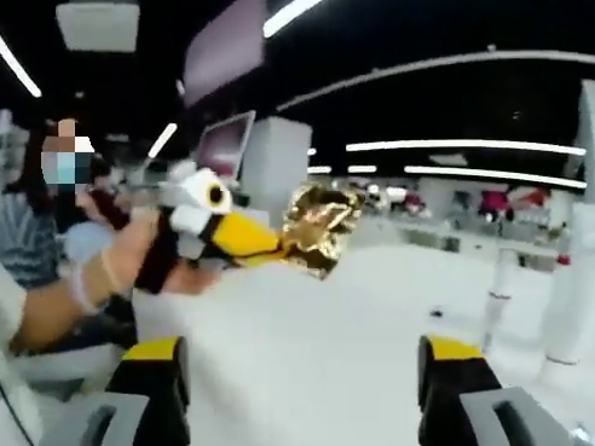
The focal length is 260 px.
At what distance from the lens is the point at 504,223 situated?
3.30 meters

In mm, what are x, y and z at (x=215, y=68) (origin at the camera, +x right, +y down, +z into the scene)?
(-295, -555, 769)

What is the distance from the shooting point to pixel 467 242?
2.01 metres

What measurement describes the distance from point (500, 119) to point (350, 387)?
4.52 metres

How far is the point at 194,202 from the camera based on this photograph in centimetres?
25.3

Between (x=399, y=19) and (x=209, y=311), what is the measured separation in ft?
9.46

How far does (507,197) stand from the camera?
3.58 metres

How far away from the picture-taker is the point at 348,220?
0.17m

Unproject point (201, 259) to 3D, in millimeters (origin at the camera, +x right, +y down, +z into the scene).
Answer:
(-89, 33, 224)

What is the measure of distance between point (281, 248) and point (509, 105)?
4147 millimetres

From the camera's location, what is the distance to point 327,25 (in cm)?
224.4

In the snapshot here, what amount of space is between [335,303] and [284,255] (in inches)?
9.50

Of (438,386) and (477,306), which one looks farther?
(477,306)

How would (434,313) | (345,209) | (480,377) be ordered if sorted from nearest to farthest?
(480,377)
(345,209)
(434,313)

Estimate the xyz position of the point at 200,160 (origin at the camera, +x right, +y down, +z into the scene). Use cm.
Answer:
(-38.1, -24.7, 93.7)

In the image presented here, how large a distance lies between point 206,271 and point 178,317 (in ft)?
0.33

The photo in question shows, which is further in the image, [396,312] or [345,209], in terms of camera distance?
[396,312]

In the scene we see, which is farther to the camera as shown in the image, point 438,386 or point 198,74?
point 198,74

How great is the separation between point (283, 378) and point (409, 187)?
5745 mm

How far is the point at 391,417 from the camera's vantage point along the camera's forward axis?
0.15m

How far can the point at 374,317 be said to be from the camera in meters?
0.34

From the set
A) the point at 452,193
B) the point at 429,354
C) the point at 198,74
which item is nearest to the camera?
the point at 429,354

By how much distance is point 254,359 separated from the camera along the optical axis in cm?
22.2
